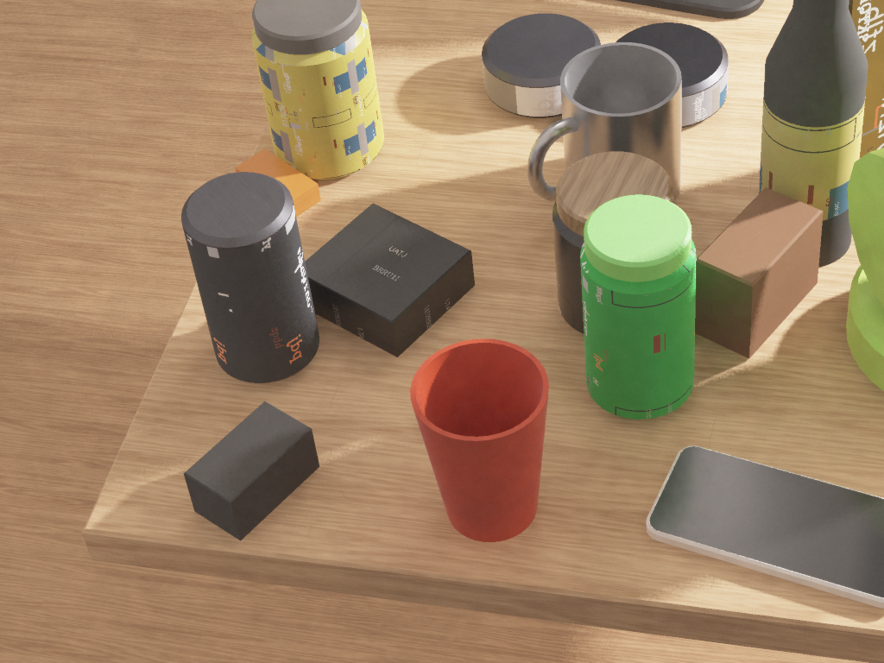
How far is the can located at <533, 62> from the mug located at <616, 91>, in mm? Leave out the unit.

83

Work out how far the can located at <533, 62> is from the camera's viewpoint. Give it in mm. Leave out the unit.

1268

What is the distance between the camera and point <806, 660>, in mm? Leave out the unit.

1975

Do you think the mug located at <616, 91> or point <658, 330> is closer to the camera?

point <658, 330>

